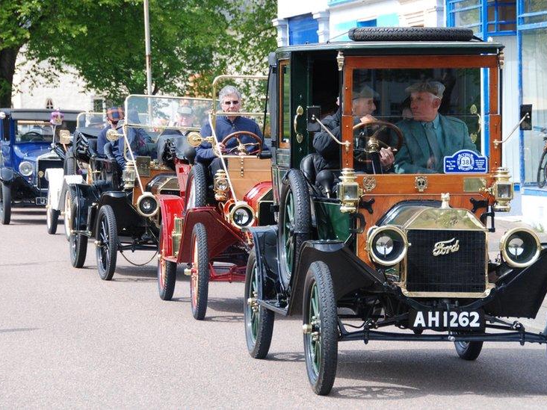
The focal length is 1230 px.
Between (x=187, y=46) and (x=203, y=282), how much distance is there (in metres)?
38.2

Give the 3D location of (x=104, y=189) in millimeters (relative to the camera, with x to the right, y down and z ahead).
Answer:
(-2159, -200, 15787)

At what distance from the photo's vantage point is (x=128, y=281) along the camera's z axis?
13.9m

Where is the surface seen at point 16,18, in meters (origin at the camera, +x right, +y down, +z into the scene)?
(-7.16, -5.21, 34.55)

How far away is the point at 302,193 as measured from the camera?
8.12 meters

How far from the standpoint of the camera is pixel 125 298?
489 inches

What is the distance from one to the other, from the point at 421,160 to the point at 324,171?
2.22ft

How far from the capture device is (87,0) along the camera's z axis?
34576 millimetres

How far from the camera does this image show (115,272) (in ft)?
48.8

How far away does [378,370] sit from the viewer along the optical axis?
8.43m

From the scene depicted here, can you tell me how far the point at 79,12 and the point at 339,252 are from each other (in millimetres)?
30090

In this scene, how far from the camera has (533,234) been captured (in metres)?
7.47

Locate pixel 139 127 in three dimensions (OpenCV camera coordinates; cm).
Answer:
(-164, -95, 1512)

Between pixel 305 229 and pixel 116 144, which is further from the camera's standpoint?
pixel 116 144

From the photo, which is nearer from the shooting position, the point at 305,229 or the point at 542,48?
the point at 305,229

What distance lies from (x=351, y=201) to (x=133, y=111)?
7.74 meters

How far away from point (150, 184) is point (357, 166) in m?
6.50

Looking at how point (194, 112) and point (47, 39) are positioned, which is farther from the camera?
point (47, 39)

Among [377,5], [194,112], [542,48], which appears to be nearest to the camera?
[194,112]

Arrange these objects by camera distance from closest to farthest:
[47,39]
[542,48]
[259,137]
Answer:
1. [259,137]
2. [542,48]
3. [47,39]

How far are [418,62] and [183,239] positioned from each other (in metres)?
3.87

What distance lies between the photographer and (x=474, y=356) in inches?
347

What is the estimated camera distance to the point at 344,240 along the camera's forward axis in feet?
26.2
